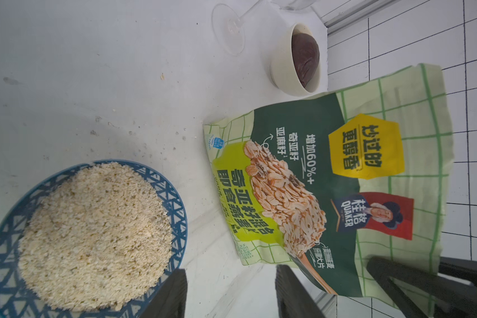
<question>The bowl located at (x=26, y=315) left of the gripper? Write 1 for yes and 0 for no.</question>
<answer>1</answer>
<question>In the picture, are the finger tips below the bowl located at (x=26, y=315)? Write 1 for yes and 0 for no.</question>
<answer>0</answer>
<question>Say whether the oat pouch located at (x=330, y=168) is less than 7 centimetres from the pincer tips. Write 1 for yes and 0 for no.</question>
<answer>0</answer>
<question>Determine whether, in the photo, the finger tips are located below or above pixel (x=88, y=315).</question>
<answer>above</answer>
